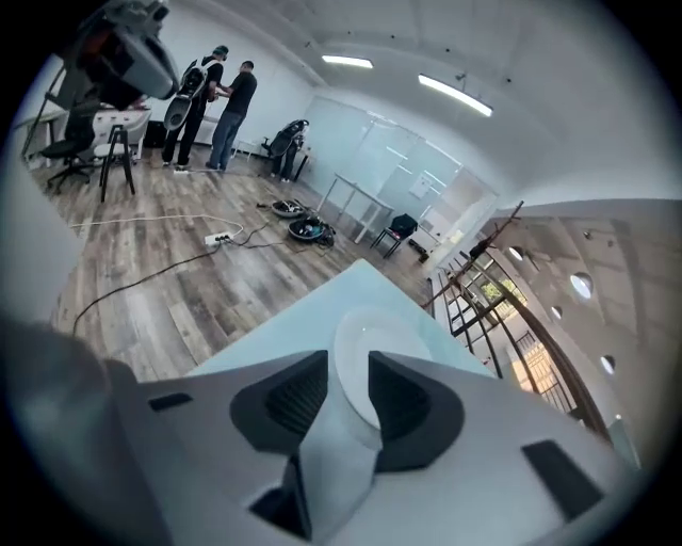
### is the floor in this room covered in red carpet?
no, the floor isn't red carpet, it's wood-look planks in brown and grey.

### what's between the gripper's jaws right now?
there's a round white plate between the jaws.

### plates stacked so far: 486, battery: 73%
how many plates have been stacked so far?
486 plates have been stacked so far.

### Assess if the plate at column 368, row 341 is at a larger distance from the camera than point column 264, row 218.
no

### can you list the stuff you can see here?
i can see a white plate, a pale table, a few people, some chairs, a white desk, a power strip with cables, ceiling lights and a railing.

